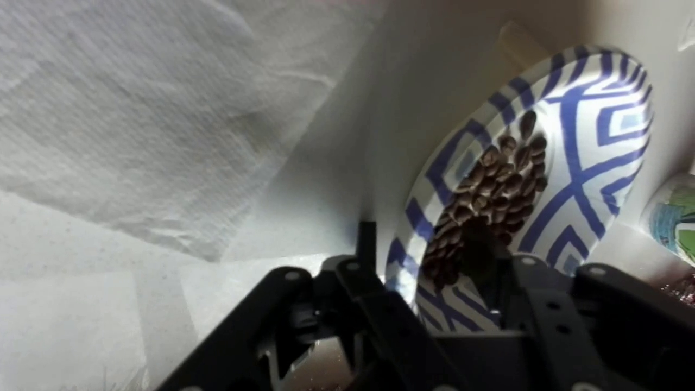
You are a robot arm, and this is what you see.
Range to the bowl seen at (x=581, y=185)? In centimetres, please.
About 18.5 cm
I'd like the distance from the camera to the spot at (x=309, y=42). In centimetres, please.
About 11.6 cm
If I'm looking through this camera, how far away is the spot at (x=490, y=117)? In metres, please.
About 0.126 m
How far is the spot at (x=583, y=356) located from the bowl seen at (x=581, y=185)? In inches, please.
About 5.1 in
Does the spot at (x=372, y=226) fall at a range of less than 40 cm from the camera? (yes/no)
Yes
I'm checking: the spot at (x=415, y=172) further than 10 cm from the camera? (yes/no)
Yes
